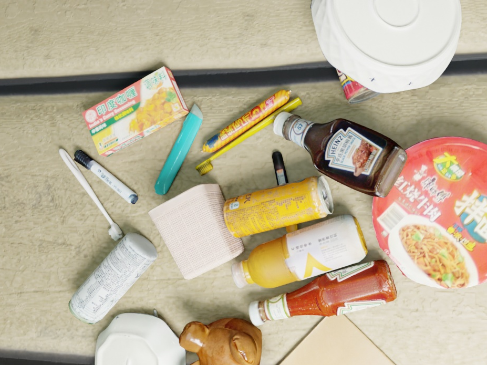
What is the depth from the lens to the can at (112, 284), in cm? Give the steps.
Edges: (147, 239), (78, 319)
Actual size across the view ≈ 16.2 cm
Size in the image = sqrt((147 - 78)^2 + (319 - 239)^2) = 106 px
Focal length ≈ 480 px
Depth = focal length * actual size / size in the image = 480 * 16.2 / 106 = 73.4 cm
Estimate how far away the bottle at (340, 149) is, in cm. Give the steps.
Edges: (276, 116), (398, 177)
Actual size across the view ≈ 18.2 cm
Size in the image = sqrt((398 - 276)^2 + (177 - 116)^2) = 136 px
Depth = focal length * actual size / size in the image = 480 * 18.2 / 136 = 64.2 cm
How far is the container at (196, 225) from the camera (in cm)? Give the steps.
Edges: (180, 194), (217, 267)
Actual size across the view ≈ 11.8 cm
Size in the image = sqrt((217 - 180)^2 + (267 - 194)^2) = 82 px
Depth = focal length * actual size / size in the image = 480 * 11.8 / 82 = 69.1 cm
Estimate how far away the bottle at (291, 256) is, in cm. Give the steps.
Edges: (232, 276), (363, 235)
Actual size across the view ≈ 19.2 cm
Size in the image = sqrt((363 - 232)^2 + (276 - 235)^2) = 137 px
Depth = focal length * actual size / size in the image = 480 * 19.2 / 137 = 67.3 cm
